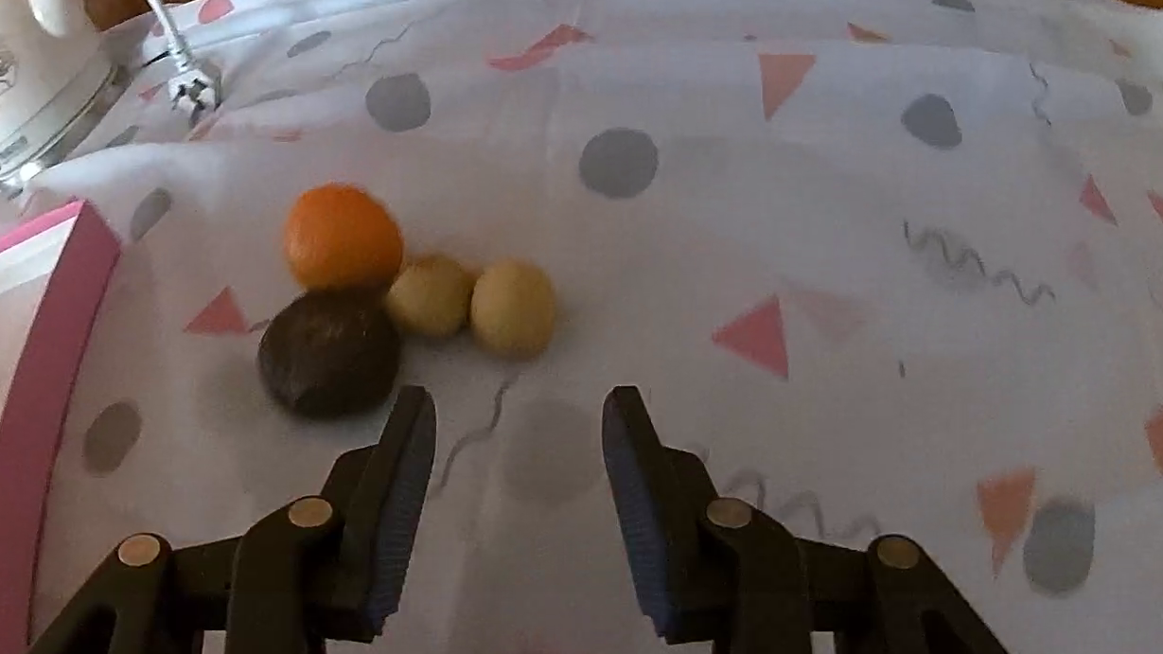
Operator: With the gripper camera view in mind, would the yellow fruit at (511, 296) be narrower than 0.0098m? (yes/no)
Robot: no
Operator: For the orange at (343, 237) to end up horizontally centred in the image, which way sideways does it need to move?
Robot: right
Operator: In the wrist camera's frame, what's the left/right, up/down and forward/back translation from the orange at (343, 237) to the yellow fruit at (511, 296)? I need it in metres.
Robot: right 0.051m; down 0.017m; back 0.010m
